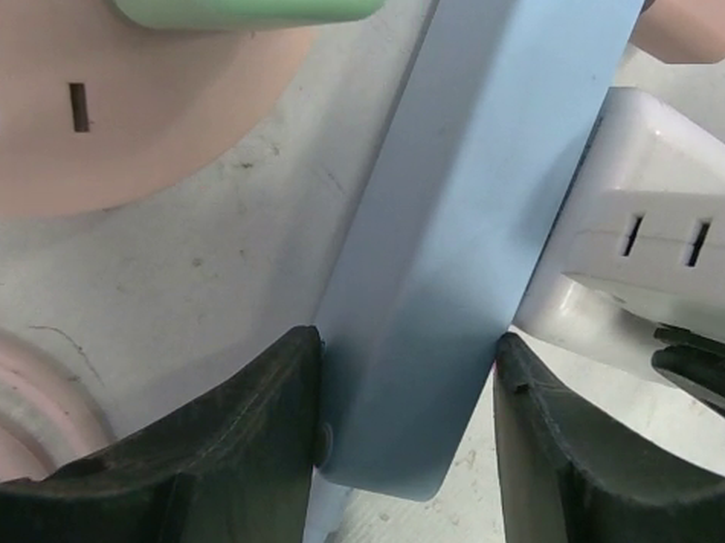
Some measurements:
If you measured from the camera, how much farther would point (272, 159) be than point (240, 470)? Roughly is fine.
68mm.
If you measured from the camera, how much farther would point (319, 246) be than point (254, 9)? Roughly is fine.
95mm.
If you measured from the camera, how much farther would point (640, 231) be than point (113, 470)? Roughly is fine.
30mm.
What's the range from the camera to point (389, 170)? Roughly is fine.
149mm.
